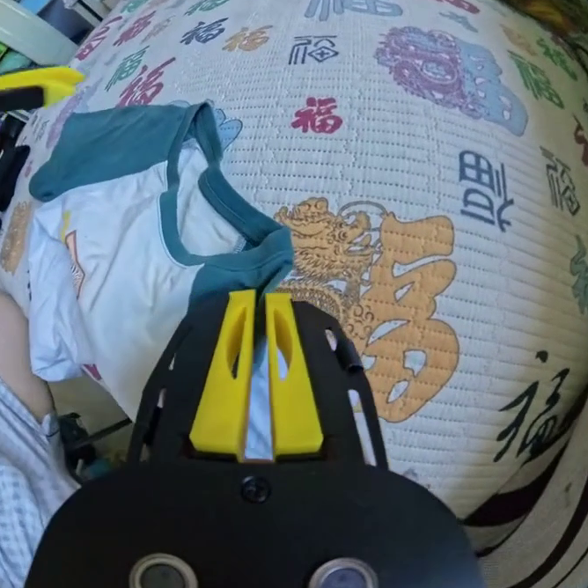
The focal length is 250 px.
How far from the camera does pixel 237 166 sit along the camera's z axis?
0.193m

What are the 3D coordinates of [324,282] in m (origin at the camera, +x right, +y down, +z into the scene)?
(0.021, -0.008, 0.175)

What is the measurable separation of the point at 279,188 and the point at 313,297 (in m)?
0.089

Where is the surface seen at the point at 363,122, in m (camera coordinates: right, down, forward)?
(0.061, -0.141, 0.177)

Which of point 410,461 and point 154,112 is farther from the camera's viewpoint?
point 154,112

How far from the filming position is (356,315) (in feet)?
0.556

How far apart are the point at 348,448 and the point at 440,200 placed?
0.589 feet

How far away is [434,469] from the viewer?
15.0 cm

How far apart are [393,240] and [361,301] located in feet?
0.161

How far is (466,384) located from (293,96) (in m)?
0.276

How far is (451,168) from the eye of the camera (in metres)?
0.163

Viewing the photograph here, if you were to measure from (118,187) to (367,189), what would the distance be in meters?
0.247

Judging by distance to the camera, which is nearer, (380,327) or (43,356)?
(380,327)

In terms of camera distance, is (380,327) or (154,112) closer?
(380,327)

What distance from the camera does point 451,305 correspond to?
159 millimetres

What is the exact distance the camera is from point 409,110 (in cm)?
17.0

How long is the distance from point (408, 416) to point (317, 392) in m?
0.129

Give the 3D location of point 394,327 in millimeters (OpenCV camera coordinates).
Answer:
(70, 23, 164)

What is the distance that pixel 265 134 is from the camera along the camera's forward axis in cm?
19.1

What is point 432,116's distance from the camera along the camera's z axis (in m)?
0.166

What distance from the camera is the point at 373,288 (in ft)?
0.553
